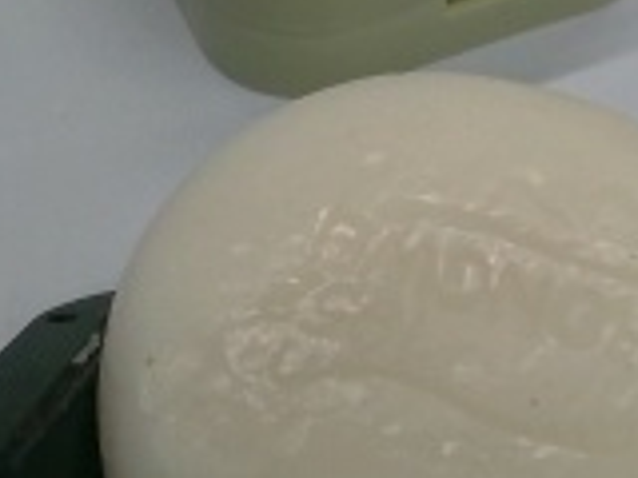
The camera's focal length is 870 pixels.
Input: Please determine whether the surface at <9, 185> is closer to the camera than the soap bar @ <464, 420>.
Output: no
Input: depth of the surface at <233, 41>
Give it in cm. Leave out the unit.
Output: 14.0
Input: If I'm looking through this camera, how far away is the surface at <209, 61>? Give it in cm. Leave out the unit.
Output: 14.7
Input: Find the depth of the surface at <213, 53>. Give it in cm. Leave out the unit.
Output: 14.5
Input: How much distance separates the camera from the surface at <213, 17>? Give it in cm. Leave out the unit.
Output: 14.0
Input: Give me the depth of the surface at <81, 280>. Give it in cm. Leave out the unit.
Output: 12.5
